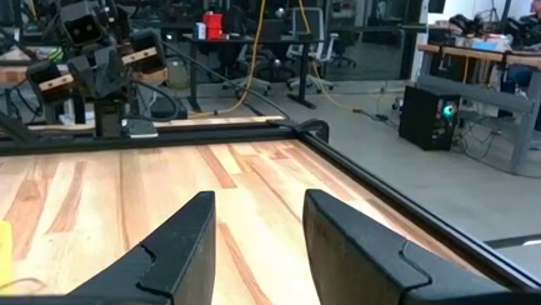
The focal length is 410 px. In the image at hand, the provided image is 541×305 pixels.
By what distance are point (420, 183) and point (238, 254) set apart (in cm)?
267.9

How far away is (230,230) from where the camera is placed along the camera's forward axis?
48.0 cm

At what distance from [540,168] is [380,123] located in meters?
1.434

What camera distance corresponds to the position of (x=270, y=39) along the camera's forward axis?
444.5cm

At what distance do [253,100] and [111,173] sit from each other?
13.654 ft

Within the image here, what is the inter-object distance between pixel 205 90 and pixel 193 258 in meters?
4.826

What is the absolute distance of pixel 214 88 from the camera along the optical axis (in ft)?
15.849

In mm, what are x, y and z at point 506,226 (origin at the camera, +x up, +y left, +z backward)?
(-409, -1294, -2378)

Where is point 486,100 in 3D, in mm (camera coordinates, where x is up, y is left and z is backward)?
(407, -1676, -3334)

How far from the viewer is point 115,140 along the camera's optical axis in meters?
0.710

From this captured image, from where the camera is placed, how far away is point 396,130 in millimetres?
4083

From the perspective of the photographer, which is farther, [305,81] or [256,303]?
[305,81]

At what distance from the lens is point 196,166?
2.177ft

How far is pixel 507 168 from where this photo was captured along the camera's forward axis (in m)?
3.207

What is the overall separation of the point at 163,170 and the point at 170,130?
0.179m

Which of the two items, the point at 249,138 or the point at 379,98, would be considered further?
the point at 379,98

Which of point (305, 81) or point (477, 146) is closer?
point (477, 146)

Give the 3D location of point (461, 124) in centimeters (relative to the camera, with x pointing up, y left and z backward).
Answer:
(24.4, -162.9, -365.7)

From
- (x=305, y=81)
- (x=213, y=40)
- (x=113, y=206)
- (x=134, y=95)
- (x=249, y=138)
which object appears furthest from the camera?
(x=305, y=81)

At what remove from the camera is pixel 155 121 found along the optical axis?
0.858m

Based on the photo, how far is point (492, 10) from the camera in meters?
4.455

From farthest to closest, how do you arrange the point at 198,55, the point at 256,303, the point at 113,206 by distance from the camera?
the point at 198,55, the point at 113,206, the point at 256,303

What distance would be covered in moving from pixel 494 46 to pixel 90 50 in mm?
3560
